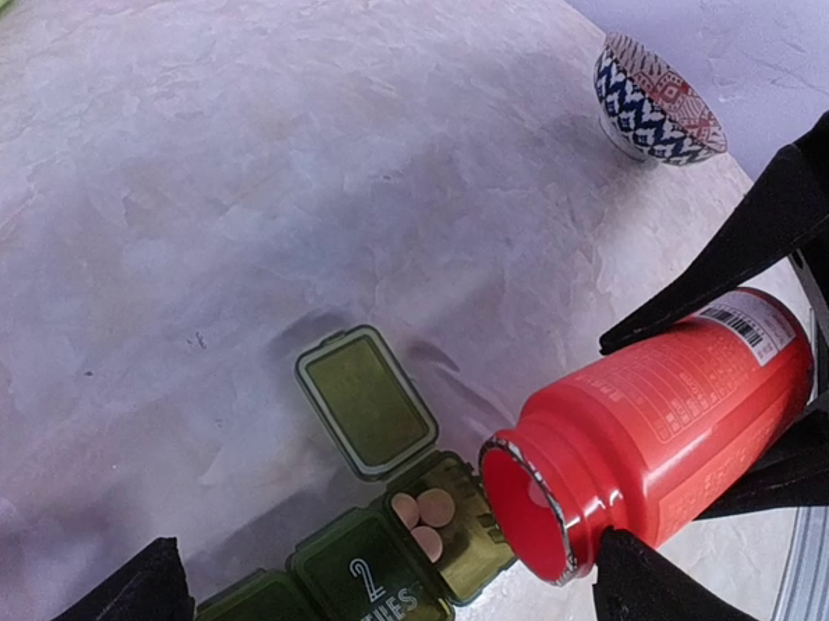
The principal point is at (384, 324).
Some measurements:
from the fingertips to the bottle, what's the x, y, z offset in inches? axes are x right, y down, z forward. (2.0, -1.0, -0.1)
